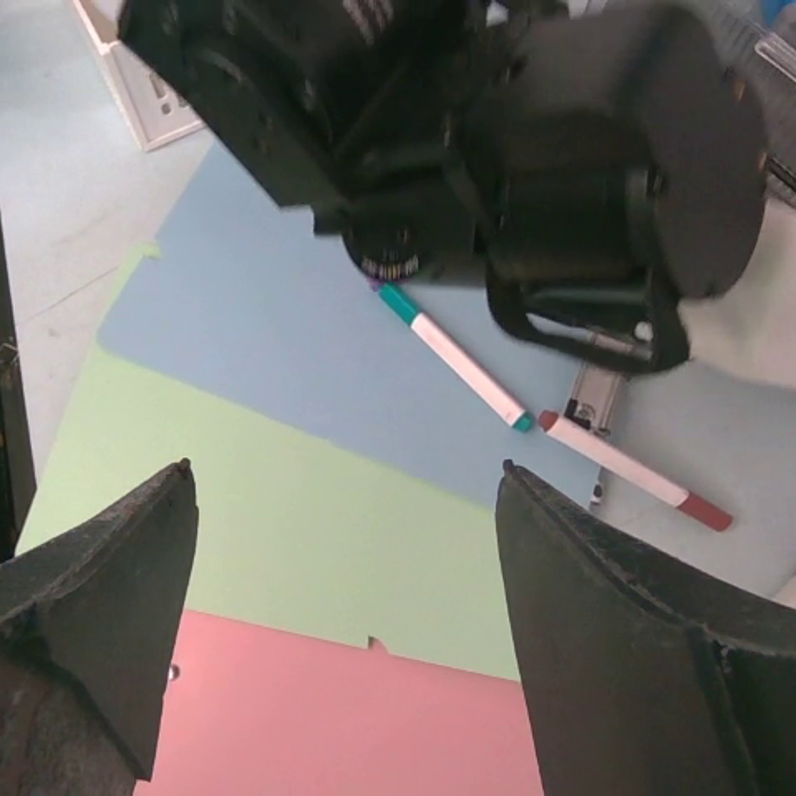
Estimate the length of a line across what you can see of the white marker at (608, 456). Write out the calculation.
True size ≈ 12.3 cm
Edges: (539, 416), (727, 526)
Size in the image = sqrt((727 - 539)^2 + (526 - 416)^2) = 218 px
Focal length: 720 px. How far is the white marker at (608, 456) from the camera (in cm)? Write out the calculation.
Depth = focal length * true size / size in the image = 720 * 12.3 / 218 = 40.6 cm
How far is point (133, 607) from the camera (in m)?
0.10
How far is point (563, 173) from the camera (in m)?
0.17
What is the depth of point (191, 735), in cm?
36.8
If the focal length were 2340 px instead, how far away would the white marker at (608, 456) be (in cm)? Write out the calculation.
Depth = focal length * true size / size in the image = 2340 * 12.3 / 218 = 132.0 cm
